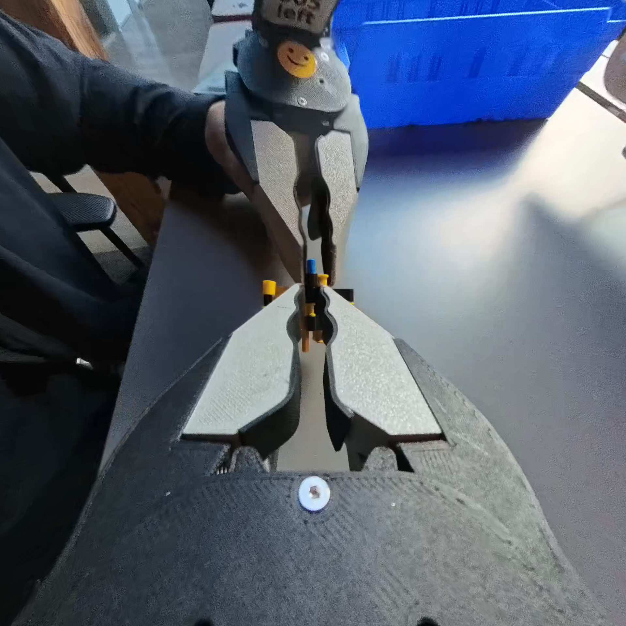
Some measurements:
[request] Straight-line distance, pixel (x=559, y=28) to pixel (x=116, y=33) (centimeters)? Digits only.
[reply] 486.8
[request] What is the distance between the camera and pixel (x=519, y=161) (centimeters)? Digits only.
[reply] 30.9
[request] Find the distance between pixel (x=241, y=240) and the camera. I need it in centimeters. Digits only.
[reply] 25.8
[request] how much farther is pixel (x=116, y=33) compared to pixel (x=384, y=192)
I need it in centimeters. Digits only.
[reply] 280.9
[request] ok so pixel (x=15, y=447) and pixel (x=559, y=28), which one is further away from the camera in this shot
[reply] pixel (x=559, y=28)
